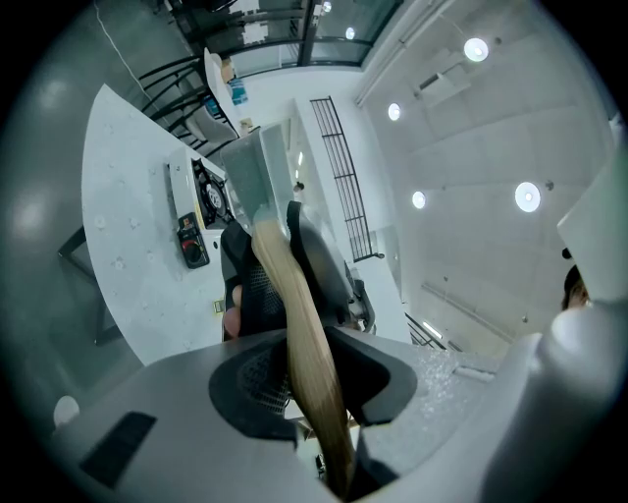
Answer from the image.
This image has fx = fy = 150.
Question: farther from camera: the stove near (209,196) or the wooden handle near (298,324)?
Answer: stove

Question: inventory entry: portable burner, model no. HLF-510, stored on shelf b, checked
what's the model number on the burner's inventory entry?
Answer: the model number is HLF-510.

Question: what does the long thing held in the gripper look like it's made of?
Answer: it looks like it's made of wood.

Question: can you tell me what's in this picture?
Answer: it's a fisheye view of a gripper holding a long, light brown wooden piece near a white table with a portable stove on it, in a room with chairs and round ceiling lights.

